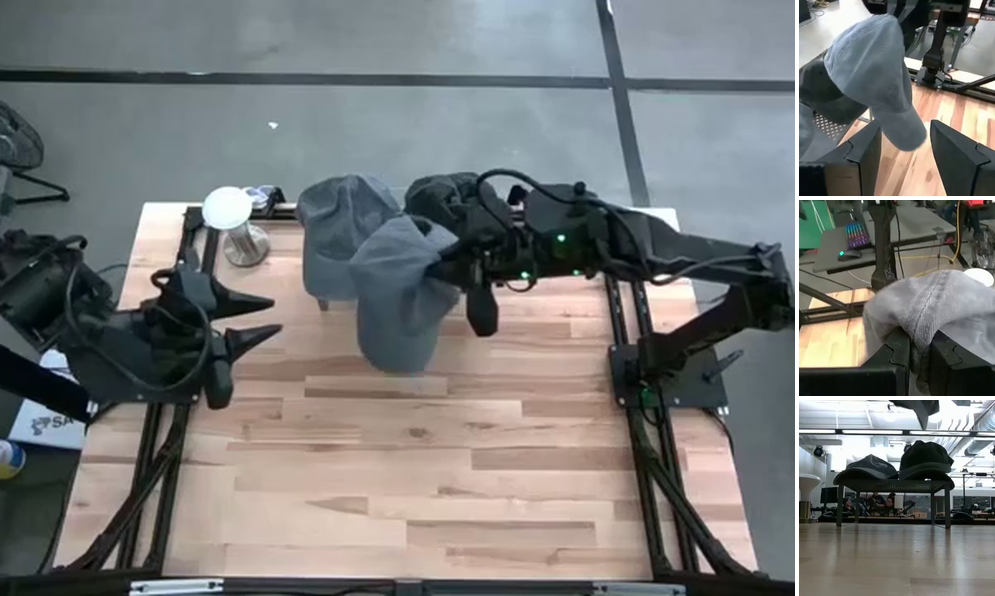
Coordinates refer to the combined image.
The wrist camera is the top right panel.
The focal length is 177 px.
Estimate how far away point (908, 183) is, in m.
0.515
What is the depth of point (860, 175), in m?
0.061
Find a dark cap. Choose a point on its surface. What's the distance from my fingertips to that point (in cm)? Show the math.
Where the fingertips would meet: pixel (906, 130), depth ≈ 11.0 cm
Dark cap: pixel (815, 87), depth ≈ 44.6 cm
Forward = object depth − fingertip depth = 44.6 − 11.0 = 33.6 cm
Right of the fingertips ≈ -19.8 cm
Down from the fingertips ≈ -4.8 cm
Straight-line distance = √(forward² + right² + down²) = √(33.6² + (-19.8)² + (-4.8)²) = 39.3 cm
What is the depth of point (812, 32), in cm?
306.6
